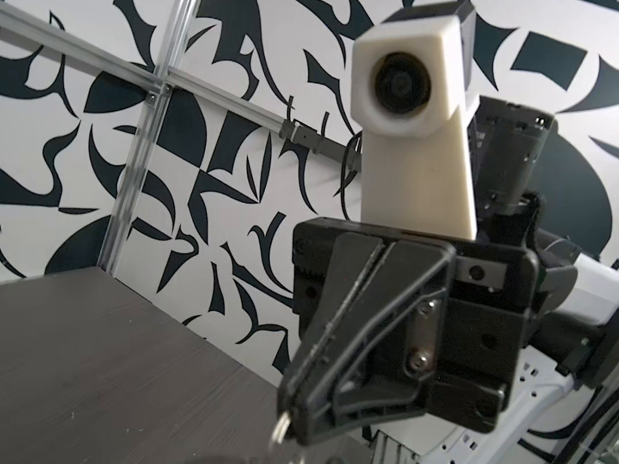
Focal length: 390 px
distance camera to pixel (454, 238): 0.166 m
Euclidean pixel (203, 289)–pixel (594, 336): 0.712 m
pixel (217, 195) z-depth: 0.856 m
real distance pixel (111, 138) to pixel (454, 238): 0.835 m
direct distance pixel (512, 56)–pixel (217, 195): 0.603 m
viewer distance to pixel (512, 56): 0.690 m
viewer distance to pixel (111, 138): 0.820 m
lens-to-pixel (118, 390) distance: 0.558 m
